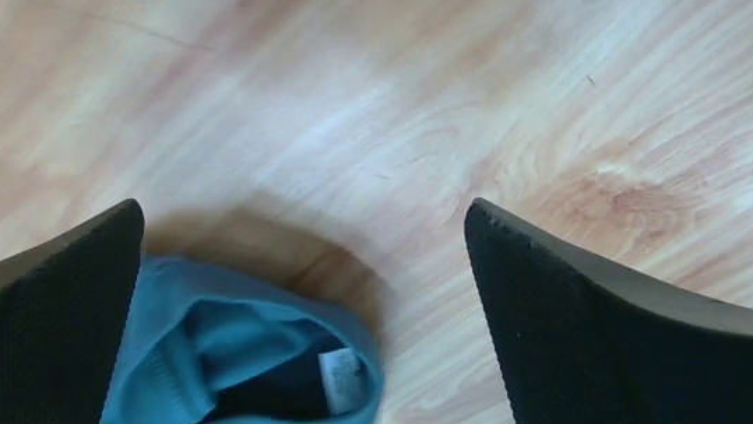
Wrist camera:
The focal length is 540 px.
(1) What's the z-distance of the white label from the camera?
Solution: 22 centimeters.
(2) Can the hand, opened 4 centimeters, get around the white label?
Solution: Yes
